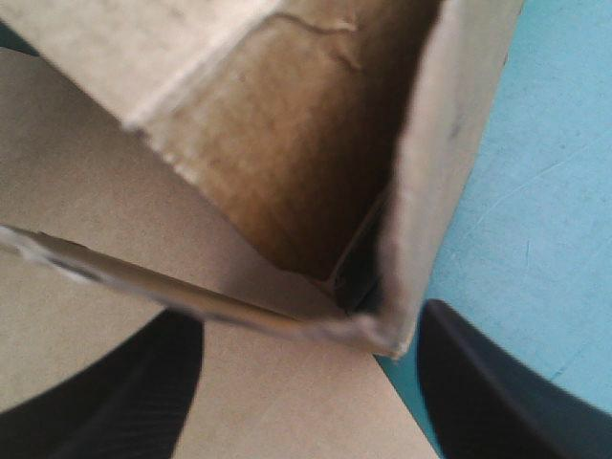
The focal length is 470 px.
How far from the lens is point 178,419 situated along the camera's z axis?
10.5cm

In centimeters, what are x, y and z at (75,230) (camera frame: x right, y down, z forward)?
(-13.6, 1.4, 28.1)

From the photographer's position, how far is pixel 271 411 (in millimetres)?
233

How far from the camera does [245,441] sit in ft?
0.76

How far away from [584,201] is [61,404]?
23.1cm

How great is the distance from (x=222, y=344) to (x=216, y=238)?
5.6 cm

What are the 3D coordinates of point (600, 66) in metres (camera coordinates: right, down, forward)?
(0.148, -0.071, 0.239)

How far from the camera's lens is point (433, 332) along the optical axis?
0.11 m

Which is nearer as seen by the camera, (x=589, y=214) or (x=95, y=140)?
(x=589, y=214)

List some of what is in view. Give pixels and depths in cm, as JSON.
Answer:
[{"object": "teal-green cover", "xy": [535, 191], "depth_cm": 23.1}]

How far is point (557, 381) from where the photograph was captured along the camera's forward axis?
21.0 centimetres

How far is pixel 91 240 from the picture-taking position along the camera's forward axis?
27.7 cm

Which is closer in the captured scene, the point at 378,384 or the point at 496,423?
the point at 496,423

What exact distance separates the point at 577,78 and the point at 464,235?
0.10m

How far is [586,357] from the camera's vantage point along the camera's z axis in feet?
0.69

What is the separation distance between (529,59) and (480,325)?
0.452 feet

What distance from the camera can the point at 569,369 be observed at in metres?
0.21
